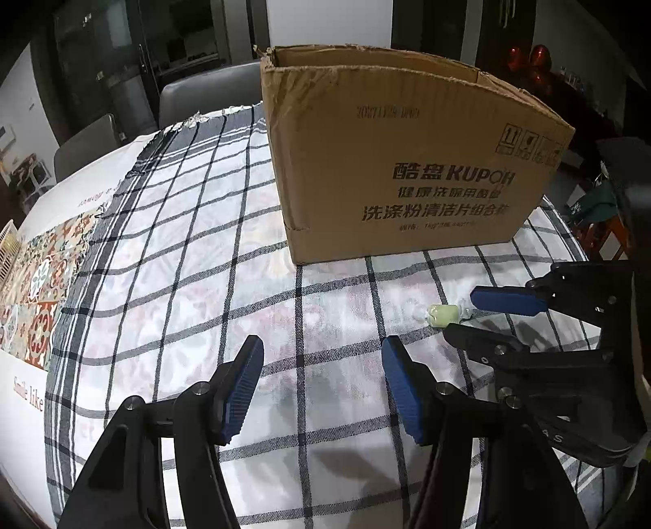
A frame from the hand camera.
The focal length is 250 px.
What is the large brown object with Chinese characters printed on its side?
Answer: It is a cardboard box.
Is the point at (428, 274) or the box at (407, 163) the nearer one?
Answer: box at (407, 163)
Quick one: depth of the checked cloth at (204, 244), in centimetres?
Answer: 22.4
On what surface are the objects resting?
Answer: A table covered with a checked cloth
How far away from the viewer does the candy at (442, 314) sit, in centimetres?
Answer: 16.9
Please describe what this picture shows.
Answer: The picture shows black robotic grippers with blue pads above a cloth-covered table, on which there are a cardboard carton and a small pale green item in a clear wrapper.
